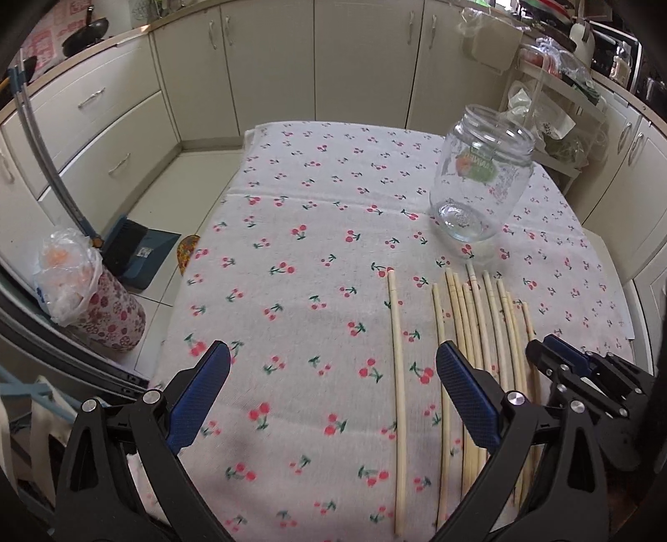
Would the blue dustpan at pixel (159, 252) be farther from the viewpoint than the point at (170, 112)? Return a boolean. False
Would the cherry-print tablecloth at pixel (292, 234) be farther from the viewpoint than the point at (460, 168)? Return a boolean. True
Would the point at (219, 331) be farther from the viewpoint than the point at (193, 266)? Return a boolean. False
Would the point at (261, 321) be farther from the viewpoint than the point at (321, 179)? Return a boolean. False
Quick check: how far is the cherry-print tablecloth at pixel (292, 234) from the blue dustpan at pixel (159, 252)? 73.2 cm
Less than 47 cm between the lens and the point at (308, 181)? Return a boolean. True
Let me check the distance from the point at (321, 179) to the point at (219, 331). 19.2 cm
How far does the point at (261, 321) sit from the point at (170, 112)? 134.5 cm
